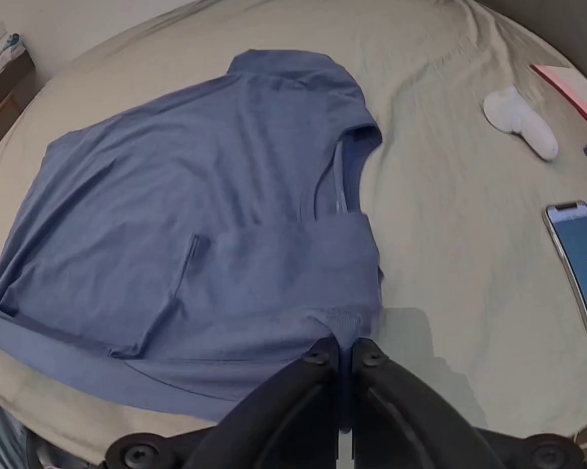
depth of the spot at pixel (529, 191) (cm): 24.0
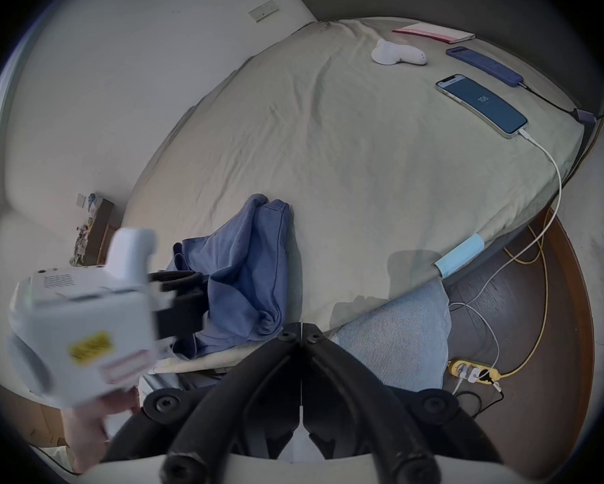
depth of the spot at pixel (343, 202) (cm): 20.7
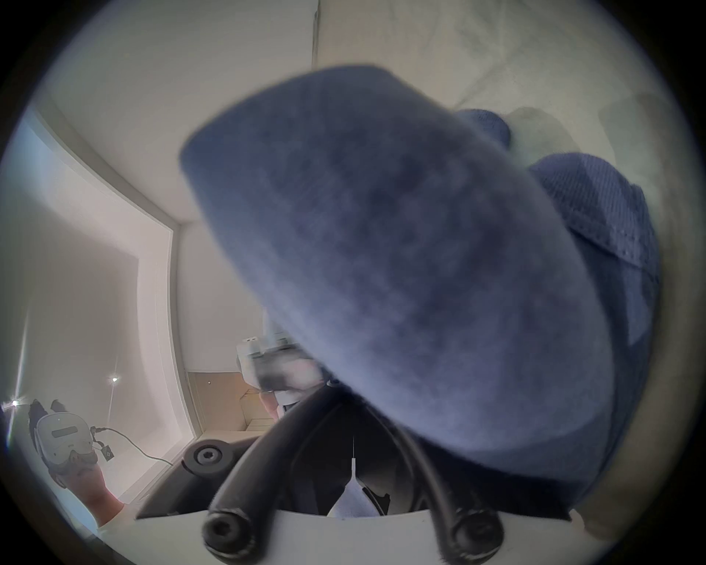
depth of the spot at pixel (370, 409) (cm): 7.6
